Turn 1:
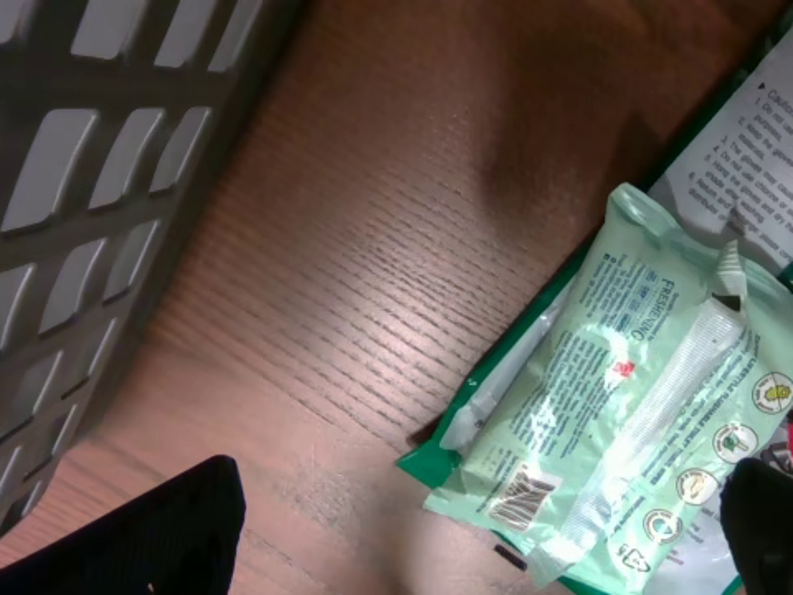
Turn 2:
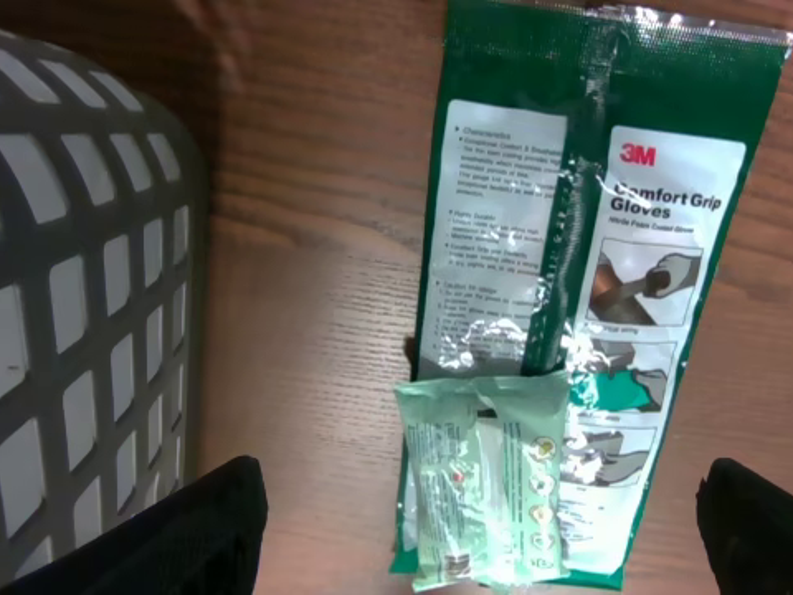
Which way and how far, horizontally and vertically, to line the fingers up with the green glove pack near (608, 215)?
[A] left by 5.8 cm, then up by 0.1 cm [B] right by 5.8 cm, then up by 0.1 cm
[B] right by 5.8 cm, then up by 0.1 cm
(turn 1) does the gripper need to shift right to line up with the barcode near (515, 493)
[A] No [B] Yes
[B] Yes
